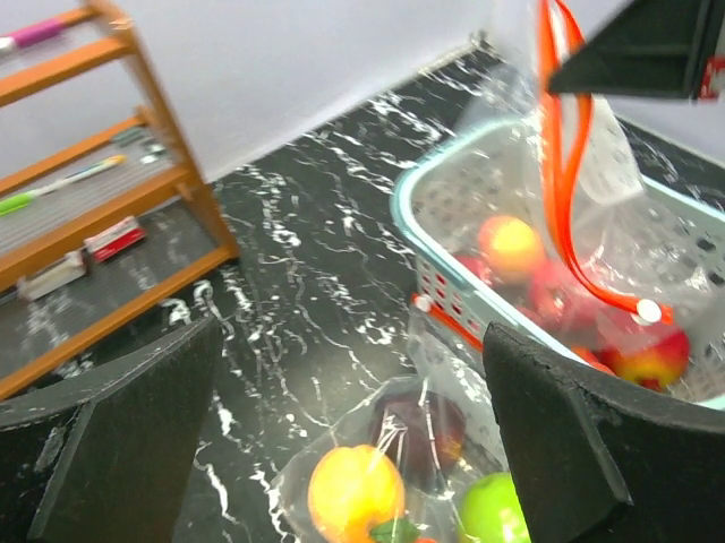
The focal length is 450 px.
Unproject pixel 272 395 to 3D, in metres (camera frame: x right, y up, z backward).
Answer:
(-0.087, -0.128, -0.470)

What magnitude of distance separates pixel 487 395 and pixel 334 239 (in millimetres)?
291

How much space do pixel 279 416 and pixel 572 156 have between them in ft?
1.166

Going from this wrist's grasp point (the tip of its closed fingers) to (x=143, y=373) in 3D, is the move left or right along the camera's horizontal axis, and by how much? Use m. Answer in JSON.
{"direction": "left", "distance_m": 0.045}

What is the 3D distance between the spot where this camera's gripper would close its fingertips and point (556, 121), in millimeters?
218

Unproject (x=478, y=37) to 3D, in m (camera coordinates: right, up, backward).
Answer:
(0.249, 0.476, -0.883)

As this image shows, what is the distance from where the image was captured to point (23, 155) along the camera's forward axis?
0.541 m

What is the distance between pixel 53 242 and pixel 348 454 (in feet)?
1.100

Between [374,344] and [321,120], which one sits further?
[321,120]

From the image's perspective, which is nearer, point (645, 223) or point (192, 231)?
point (645, 223)

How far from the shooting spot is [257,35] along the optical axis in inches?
24.54

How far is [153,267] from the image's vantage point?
59.3 cm

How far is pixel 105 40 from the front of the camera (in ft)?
1.162

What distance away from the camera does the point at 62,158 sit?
496 millimetres

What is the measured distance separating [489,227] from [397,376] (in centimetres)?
18.9

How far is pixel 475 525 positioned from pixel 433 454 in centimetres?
5.9

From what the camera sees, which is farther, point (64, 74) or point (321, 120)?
point (321, 120)

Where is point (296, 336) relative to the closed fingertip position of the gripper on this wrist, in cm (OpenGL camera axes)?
(-6.5, -5.2, -36.1)

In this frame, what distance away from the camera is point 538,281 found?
1.501ft

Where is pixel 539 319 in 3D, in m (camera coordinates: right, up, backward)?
(0.184, -0.045, -0.440)

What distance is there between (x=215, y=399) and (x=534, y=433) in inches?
16.73

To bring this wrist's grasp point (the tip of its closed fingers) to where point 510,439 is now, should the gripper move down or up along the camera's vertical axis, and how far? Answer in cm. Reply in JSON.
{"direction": "down", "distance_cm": 2.7}

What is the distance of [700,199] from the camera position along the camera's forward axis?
0.573 metres

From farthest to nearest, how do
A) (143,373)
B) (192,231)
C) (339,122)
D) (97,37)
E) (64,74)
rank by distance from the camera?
(339,122) → (192,231) → (97,37) → (64,74) → (143,373)

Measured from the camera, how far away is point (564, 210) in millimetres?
288

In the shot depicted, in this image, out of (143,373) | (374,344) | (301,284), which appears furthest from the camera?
(301,284)

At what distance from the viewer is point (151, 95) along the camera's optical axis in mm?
397
